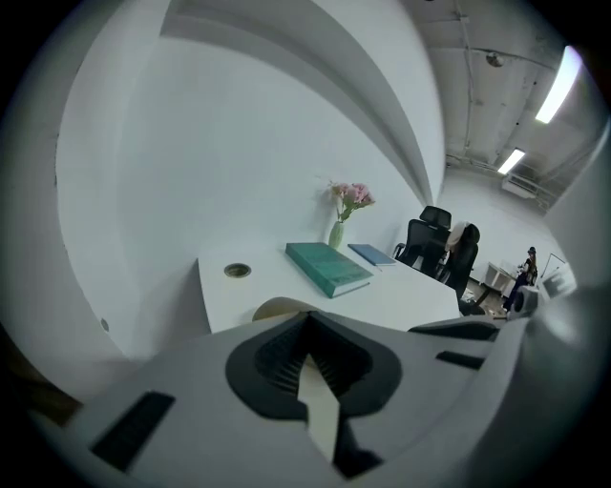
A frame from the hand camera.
Input: Guess how far pixel column 234, row 231 is from the lens. (in inches)
Output: 15.1
Input: If I'm looking through this camera, how far away is pixel column 389, row 233? (in inches)
Output: 52.4
Input: depth check: pixel column 413, row 190 vs pixel column 387, row 158, which is farther
Output: pixel column 413, row 190
Input: What is the depth value of pixel column 241, row 259? (in inches)
Output: 15.0
Input: Order pixel column 387, row 296 and pixel column 353, row 144 by distance to the camera: which is closest?
Output: pixel column 387, row 296
Input: If I drew a straight line from pixel column 413, row 190 to pixel column 389, row 233, how long would it be? (in inches)
Output: 29.2
